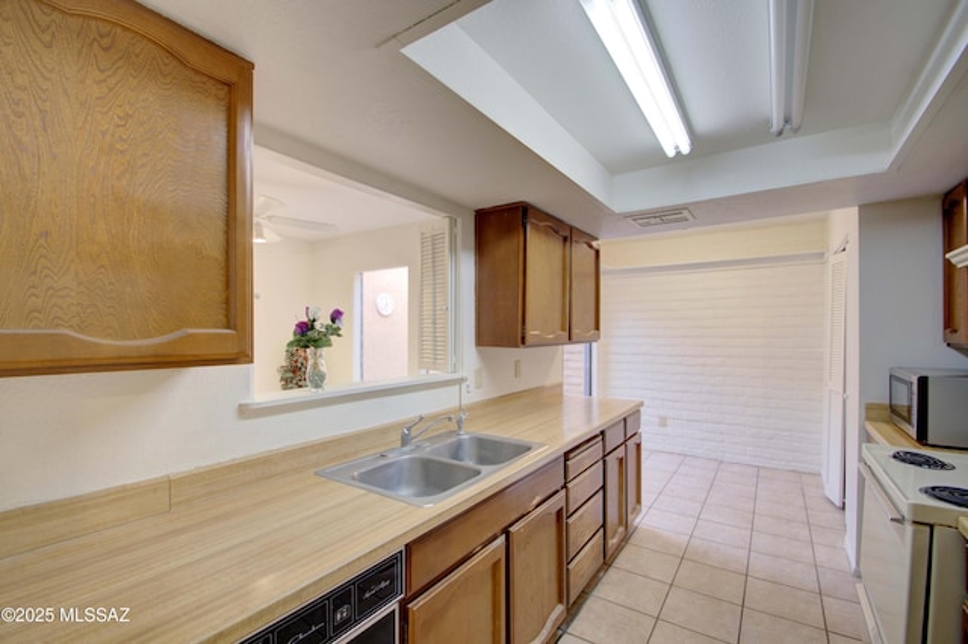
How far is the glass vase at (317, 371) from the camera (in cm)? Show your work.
Edge pixels: (318, 348), (315, 389)
Physical span ≈ 16.9 cm
Span in the image = sqrt((318 - 315)^2 + (389 - 348)^2) = 41 px
Focal length ≈ 430 px
Distance = focal length * physical span / span in the image = 430 * 16.9 / 41 = 177.2 cm
